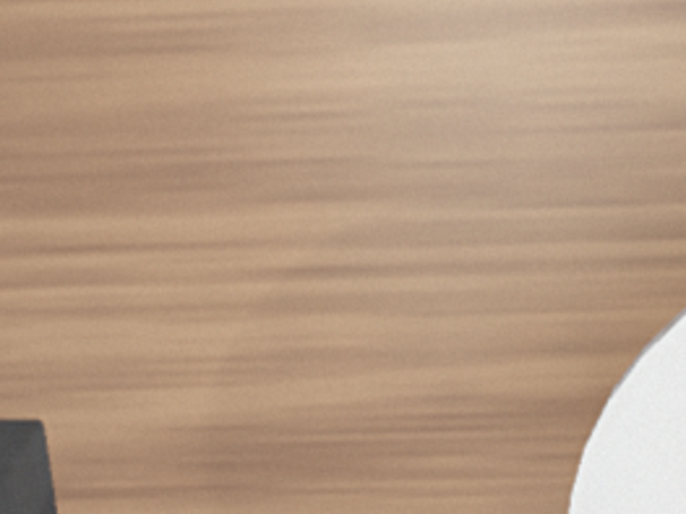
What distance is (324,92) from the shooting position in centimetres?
22.6

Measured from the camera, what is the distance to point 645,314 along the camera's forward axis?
238mm

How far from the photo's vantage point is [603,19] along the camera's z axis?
0.218 m

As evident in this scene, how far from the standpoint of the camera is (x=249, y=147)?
231 mm

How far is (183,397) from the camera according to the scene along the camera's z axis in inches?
9.93
